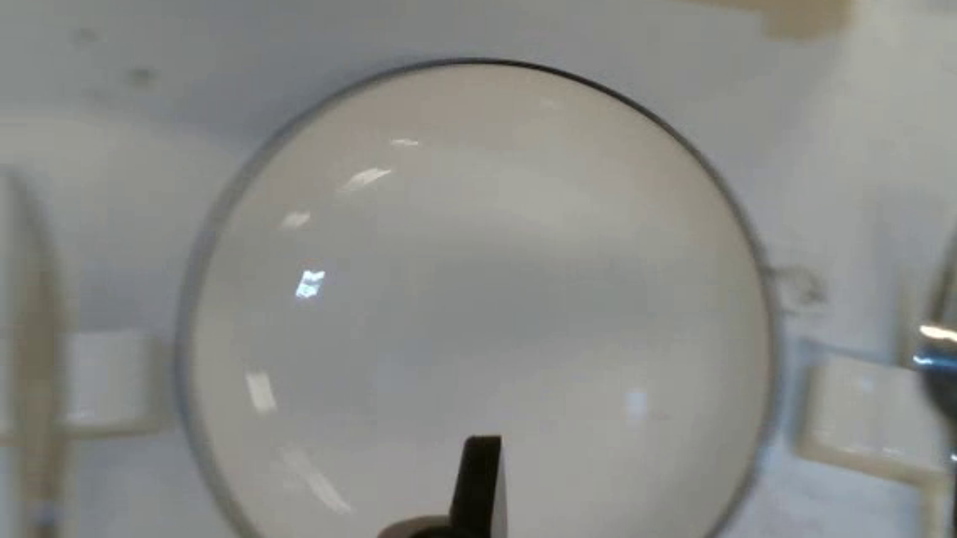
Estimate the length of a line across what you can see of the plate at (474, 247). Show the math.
Actual size ≈ 18.8 cm
Edge pixels: (188, 285), (773, 357)
Size in pixels = √((773 - 188)² + (357 - 285)²) = 589 px
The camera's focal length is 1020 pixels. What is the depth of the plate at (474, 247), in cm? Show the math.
Distance from the camera = focal length × actual size / size in pixels = 1020 × 18.8 / 589 = 32.6 cm
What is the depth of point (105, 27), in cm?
37.9
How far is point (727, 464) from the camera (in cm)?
31.1
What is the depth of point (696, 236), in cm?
33.3
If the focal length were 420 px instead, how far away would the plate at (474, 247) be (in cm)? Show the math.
Distance from the camera = focal length × actual size / size in pixels = 420 × 18.8 / 589 = 13.4 cm
